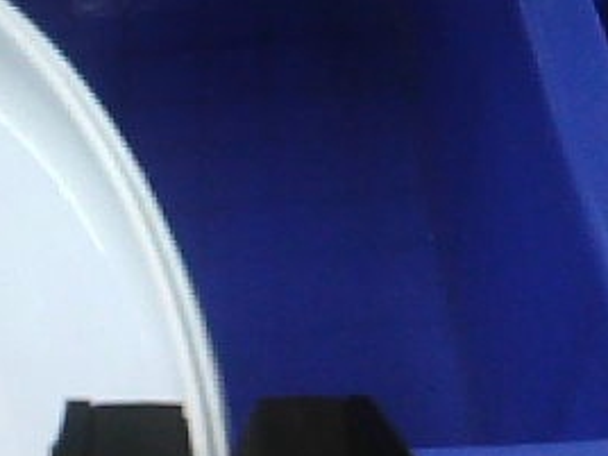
depth of pixel 130,184 = 128 mm
range to pixel 64,266 = 147 mm
farther object (pixel 178,153 | pixel 470,361) = Pixel 178,153
pixel 370,153 z distance from camera = 475 mm
